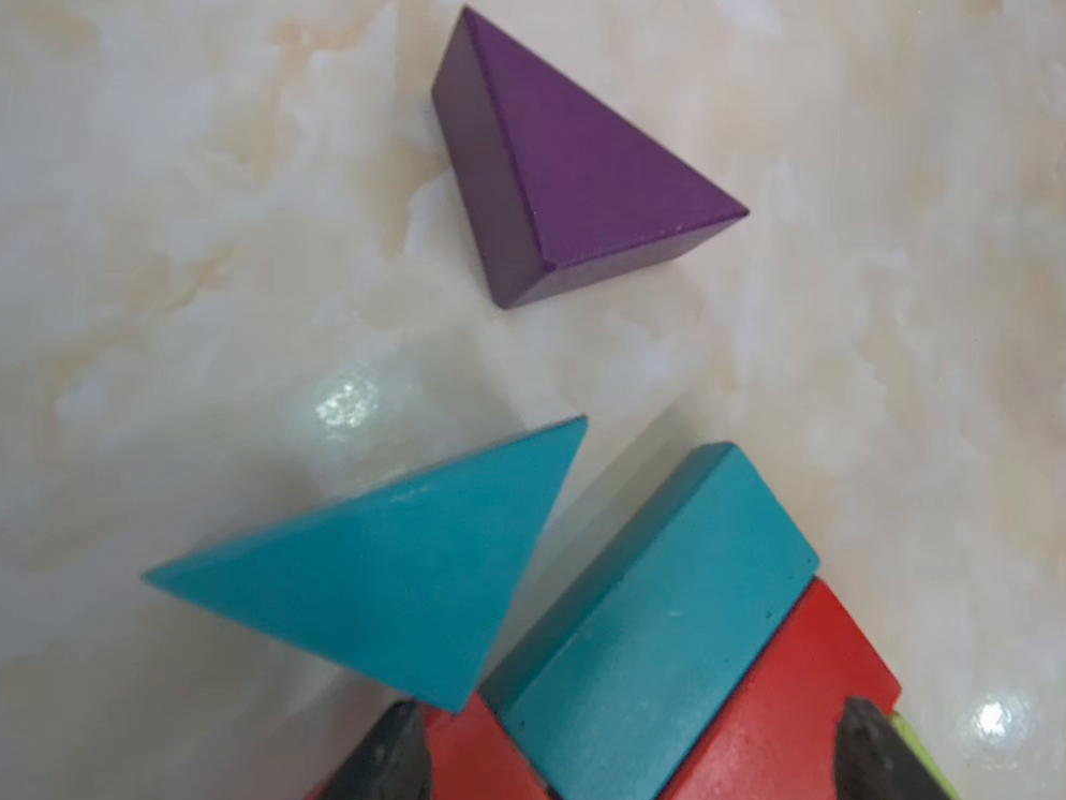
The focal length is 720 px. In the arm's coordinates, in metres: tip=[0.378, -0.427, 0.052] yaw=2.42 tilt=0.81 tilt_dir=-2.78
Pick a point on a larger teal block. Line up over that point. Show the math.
Larger teal block: at (606, 693)
Going straight down, the gripper lands at: (574, 704)
Gap right in the image ≈ 0.006 m
Gap up in the image ≈ 0.001 m
Image right, in the arm's axes = (cos(yaw), sin(yaw)) = (cos(2.42), sin(2.42)) = (-0.751, 0.661)
Image up, in the arm's axes = (-sin(yaw), cos(yaw)) = (-0.661, -0.751)
Move = gap right · image right + gap up · image up = 0.006 · (-0.751, 0.661) + 0.001 · (-0.661, -0.751) = (-0.005, 0.003) m
Target = tip + move = (0.378, -0.427) + (-0.005, 0.003) = (0.373, -0.424) m
Distance to move = √((-0.005)² + 0.003²) = 0.006 m
Already lined up (within 0.02 m)? 0.006 < 0.02, so yes
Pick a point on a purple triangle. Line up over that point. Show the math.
Purple triangle: at (585, 202)
Going straight down, the gripper lands at: (574, 704)
Gap right in the image ≈ -0.007 m
Gap up in the image ≈ 0.073 m
Image right, in the arm's axes = (cos(yaw), sin(yaw)) = (cos(2.42), sin(2.42)) = (-0.751, 0.661)
Image up, in the arm's axes = (-sin(yaw), cos(yaw)) = (-0.661, -0.751)
Move = gap right · image right + gap up · image up = -0.007 · (-0.751, 0.661) + 0.073 · (-0.661, -0.751) = (-0.043, -0.059) m
Target = tip + move = (0.378, -0.427) + (-0.043, -0.059) = (0.335, -0.486) m
Distance to move = √((-0.043)² + (-0.059)²) = 0.073 m
Already lined up (within 0.02 m)? 0.073 ≥ 0.02, so no
